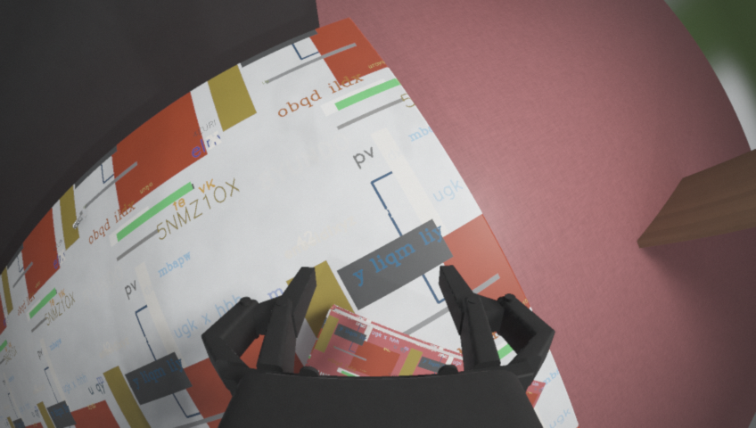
Where does the bolt near (80, 218) sit laterally compared with the fingertips (centimetres)? Roughly is fine. Answer: left 30
Looking at the image, does pixel (450, 196) sit to the right of the end effector? Answer yes or no. Answer: Yes
Which one is less far from the gripper tips: pixel (356, 44) or pixel (284, 8)? Answer: pixel (356, 44)
Please estimate how far the bolt near (80, 218) lies ahead of the gripper tips along its pointing axis. Give it in centimetres. Roughly is fine. Answer: 6
image from the wrist: is it up or down to get on the bolt near (80, 218) Answer: up
